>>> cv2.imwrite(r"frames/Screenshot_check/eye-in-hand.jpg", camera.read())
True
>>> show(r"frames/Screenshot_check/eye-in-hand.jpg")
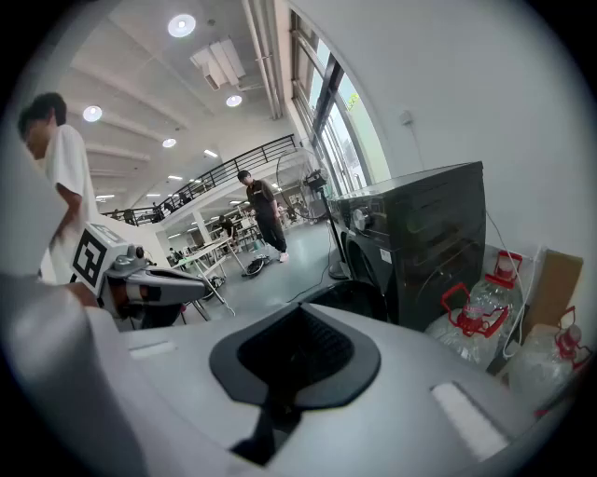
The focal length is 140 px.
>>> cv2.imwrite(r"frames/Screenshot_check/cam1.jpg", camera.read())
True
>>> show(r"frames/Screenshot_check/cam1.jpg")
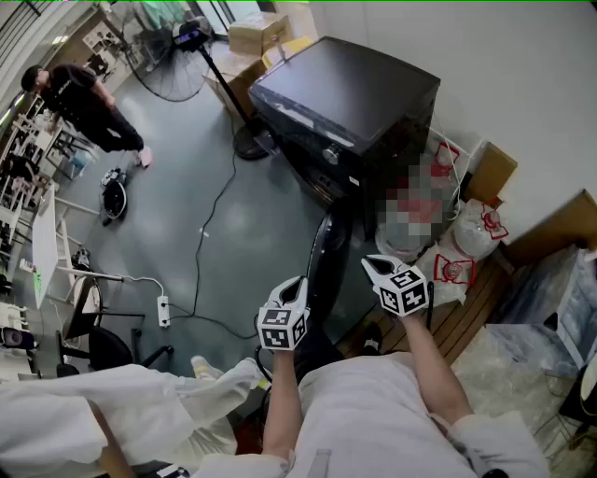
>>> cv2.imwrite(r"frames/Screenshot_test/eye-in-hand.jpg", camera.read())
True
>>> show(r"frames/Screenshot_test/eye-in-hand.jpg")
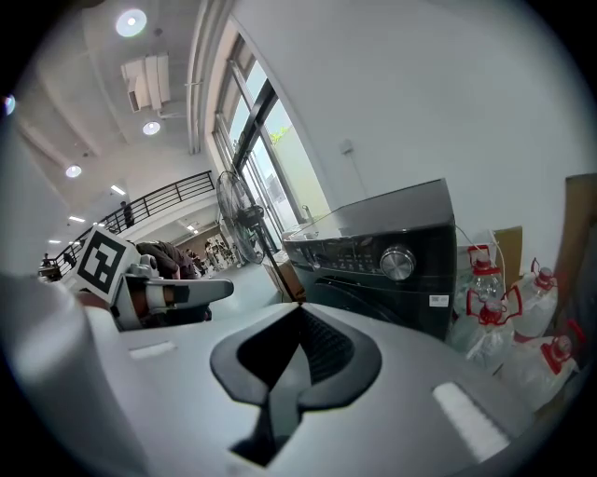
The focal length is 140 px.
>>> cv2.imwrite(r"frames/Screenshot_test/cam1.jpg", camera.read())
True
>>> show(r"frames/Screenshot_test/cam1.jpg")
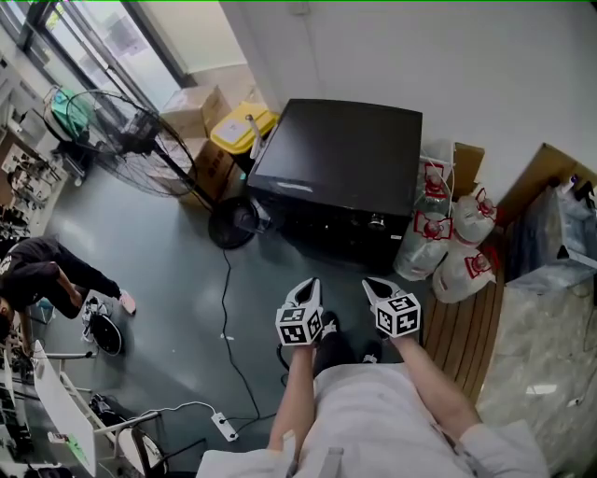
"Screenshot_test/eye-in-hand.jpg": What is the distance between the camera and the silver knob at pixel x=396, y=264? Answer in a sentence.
The depth of the silver knob at pixel x=396, y=264 is 0.22 m.
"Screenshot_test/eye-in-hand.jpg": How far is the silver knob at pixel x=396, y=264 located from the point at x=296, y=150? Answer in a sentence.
The vector from the silver knob at pixel x=396, y=264 to the point at x=296, y=150 has a length of 1.84 m.
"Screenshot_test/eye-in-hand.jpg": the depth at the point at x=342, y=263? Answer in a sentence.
From where the picture was taken, the point at x=342, y=263 is about 0.35 m away.
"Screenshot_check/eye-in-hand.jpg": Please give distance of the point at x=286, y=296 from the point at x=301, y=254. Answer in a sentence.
The segment joining the point at x=286, y=296 and the point at x=301, y=254 has a length of 1.07 m.
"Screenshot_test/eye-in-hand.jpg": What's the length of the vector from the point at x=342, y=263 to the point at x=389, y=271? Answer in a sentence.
The real-world distance between the point at x=342, y=263 and the point at x=389, y=271 is approximately 0.13 m.
